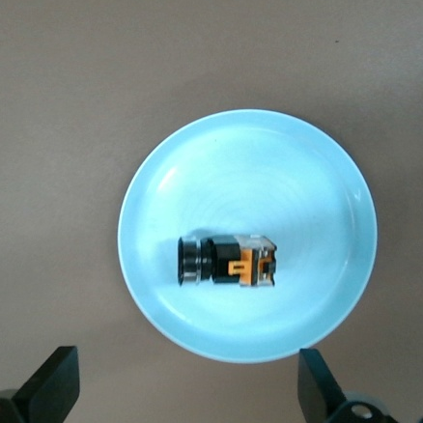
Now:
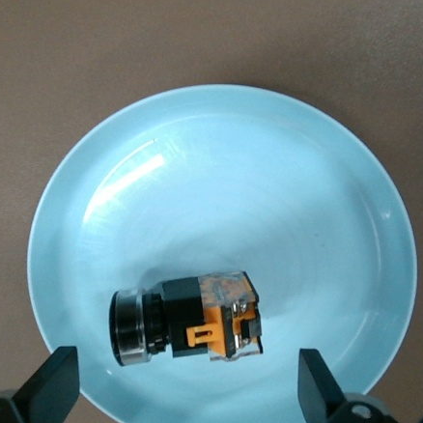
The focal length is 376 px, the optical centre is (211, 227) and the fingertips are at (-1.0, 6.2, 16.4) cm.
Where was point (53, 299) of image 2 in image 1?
[130, 241]
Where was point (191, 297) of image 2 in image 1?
[233, 243]
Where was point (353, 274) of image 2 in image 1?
[336, 245]
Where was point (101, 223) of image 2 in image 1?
[170, 192]
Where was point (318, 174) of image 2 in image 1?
[320, 176]
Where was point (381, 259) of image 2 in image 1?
[355, 236]
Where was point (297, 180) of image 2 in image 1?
[306, 178]
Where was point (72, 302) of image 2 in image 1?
[141, 245]
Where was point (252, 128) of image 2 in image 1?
[280, 141]
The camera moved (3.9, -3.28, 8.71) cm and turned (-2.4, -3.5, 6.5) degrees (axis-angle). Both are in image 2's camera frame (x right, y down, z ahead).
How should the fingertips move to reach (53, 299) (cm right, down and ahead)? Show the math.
In image 1: (130, 241)
Lens distortion: small
Corrected for the turn = (130, 241) rotated by (2.4, 3.5, -6.5) degrees = (155, 233)
Shift in x = 155 − 53 = 102 px
Pixels from centre = 155 − 211 = -56 px
Depth = (focal length × move right − pixels from centre × move ahead) ÷ shift = (376 × 3.9 − (-56) × 8.71) ÷ 102 = (1466.4 − (-487.76)) ÷ 102 = 1954.16 ÷ 102 = 19.2 cm
Right of the camera = (x − centre x) × depth ÷ focal length = (53 − 211) × 19.2 ÷ 376 = -8.1 cm
Down from the camera = (y − centre y) × depth ÷ focal length = (299 − 227) × 19.2 ÷ 376 = 3.7 cm
Offset = (right, down, depth) − fingertips = (-8.1, 3.7, 19.2) − (-1.0, 6.2, 16.4) = (-7.1, -2.5, 2.8) cm
Between the fingers? no
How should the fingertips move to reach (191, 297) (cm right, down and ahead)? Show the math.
In image 1: (233, 243)
Lens distortion: small
Corrected for the turn = (233, 243) rotated by (2.4, 3.5, -6.5) degrees = (257, 223)
Shift in y = 223 − 297 = -74 px
Pixels from centre = 223 − 227 = -4 px
Depth = (focal length × move down − pixels from centre × move ahead) ÷ shift = (376 × (-3.28) − (-4) × 8.71) ÷ (-74) = (-1233.28 − (-34.84)) ÷ (-74) = -1198.44 ÷ (-74) = 16.2 cm
Right of the camera = (x − centre x) × depth ÷ focal length = (191 − 211) × 16.2 ÷ 376 = -0.9 cm
Down from the camera = (y − centre y) × depth ÷ focal length = (297 − 227) × 16.2 ÷ 376 = 3.0 cm
Offset = (right, down, depth) − fingertips = (-0.9, 3.0, 16.2) − (-1.0, 6.2, 16.4) = (0.1, -3.2, -0.2) cm
Between the fingers? no
